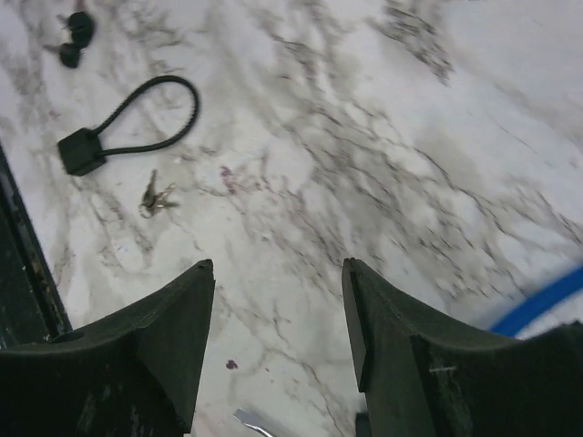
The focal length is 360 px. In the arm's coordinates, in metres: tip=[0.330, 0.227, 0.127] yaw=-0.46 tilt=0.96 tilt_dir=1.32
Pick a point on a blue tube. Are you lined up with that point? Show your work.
Blue tube: at (569, 284)
Going straight down, the gripper lands at: (333, 256)
Gap right in the picture ≈ 0.139 m
Gap up in the picture ≈ -0.016 m
Picture right, in the arm's axes = (cos(yaw), sin(yaw)) = (cos(-0.46), sin(-0.46)) = (0.896, -0.444)
Picture up, in the arm's axes = (-sin(yaw), cos(yaw)) = (0.444, 0.896)
Move = gap right · picture right + gap up · picture up = 0.139 · (0.896, -0.444) + (-0.016) · (0.444, 0.896) = (0.117, -0.076) m
Goal = tip + move = (0.330, 0.227) + (0.117, -0.076) = (0.447, 0.151) m
Length of the move = √(0.117² + (-0.076)²) = 0.140 m
Lined up (within 0.02 m)? 0.140 ≥ 0.02, so no
